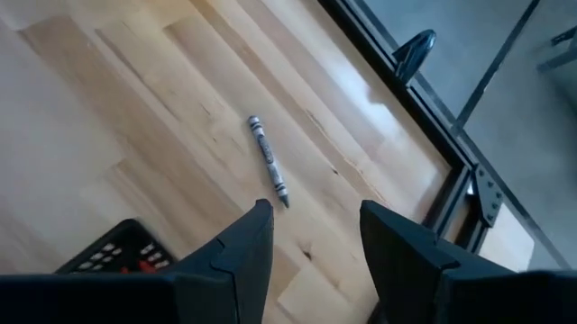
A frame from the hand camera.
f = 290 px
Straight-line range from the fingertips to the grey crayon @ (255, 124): 0.180 m.
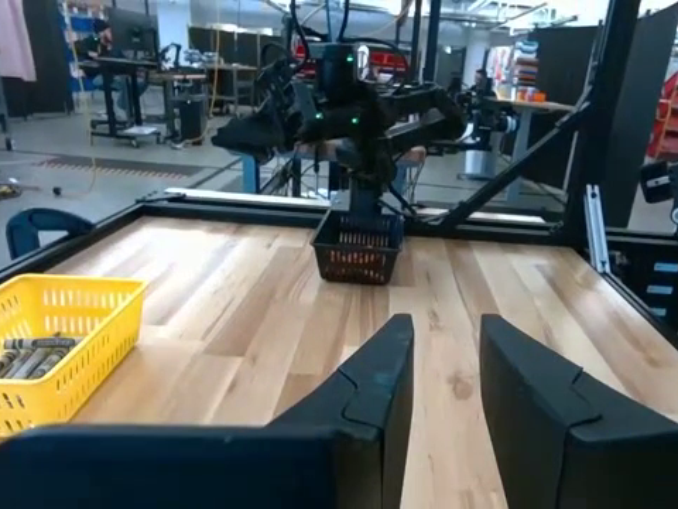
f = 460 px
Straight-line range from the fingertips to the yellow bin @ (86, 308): 0.429 m.
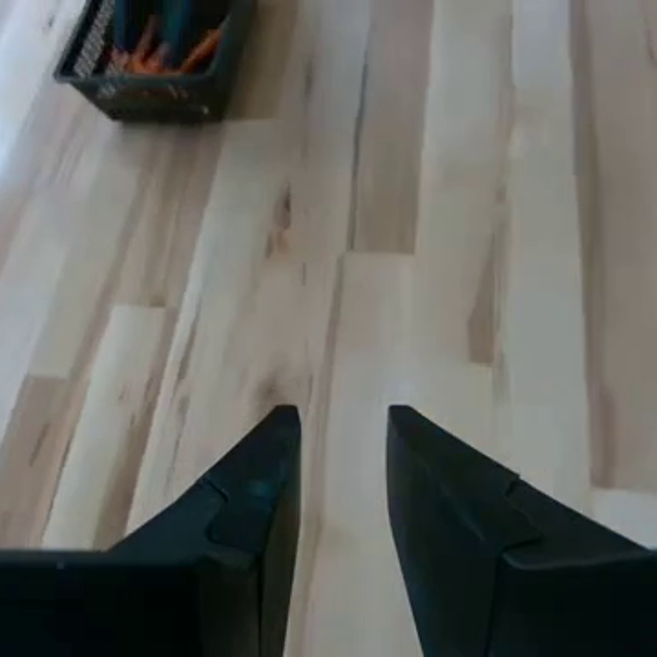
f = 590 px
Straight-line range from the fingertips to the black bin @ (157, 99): 0.341 m.
